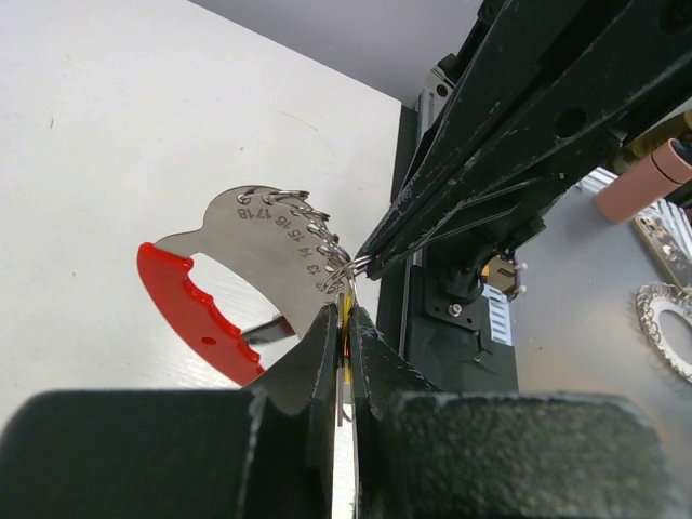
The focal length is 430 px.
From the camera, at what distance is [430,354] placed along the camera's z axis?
1.384 ft

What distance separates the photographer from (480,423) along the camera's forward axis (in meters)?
0.032

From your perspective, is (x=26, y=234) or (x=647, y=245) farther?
(x=647, y=245)

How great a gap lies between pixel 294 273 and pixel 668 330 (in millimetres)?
669

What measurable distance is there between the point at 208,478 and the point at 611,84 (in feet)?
0.453

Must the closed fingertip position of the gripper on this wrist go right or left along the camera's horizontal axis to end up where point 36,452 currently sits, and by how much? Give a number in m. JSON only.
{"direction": "left", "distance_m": 0.021}

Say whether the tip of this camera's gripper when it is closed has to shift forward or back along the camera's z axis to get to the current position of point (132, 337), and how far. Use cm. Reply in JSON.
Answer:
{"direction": "forward", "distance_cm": 17.1}

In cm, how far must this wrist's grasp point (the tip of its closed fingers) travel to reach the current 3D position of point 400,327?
29.1

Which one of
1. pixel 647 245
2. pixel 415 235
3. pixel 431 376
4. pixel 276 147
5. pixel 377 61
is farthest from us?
pixel 647 245

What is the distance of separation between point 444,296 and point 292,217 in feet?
1.119

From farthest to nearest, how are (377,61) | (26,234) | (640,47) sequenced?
(377,61) > (26,234) > (640,47)

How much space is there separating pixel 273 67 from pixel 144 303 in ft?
1.184

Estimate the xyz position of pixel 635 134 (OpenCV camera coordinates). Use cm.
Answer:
(10.2, -4.7, 14.9)

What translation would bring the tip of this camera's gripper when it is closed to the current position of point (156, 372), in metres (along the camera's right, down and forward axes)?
(-0.142, 0.062, 0.166)

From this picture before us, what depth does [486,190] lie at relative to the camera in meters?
0.139

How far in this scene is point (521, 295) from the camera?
1.714 ft

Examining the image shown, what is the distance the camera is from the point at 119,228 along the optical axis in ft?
1.176

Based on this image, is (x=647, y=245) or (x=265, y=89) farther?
(x=647, y=245)

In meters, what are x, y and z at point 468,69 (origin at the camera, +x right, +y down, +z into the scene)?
(0.038, -0.063, 0.135)

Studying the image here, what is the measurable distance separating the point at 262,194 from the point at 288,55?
50.8 cm

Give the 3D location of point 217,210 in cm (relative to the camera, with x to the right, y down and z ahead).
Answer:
(-4.5, -1.9, 14.5)

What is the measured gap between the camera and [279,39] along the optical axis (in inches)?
24.46

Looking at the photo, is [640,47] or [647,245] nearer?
[640,47]

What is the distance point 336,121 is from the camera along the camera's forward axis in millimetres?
544

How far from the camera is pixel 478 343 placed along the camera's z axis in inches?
17.68

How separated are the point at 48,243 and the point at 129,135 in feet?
0.449

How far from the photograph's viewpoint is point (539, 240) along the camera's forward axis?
59.4 cm
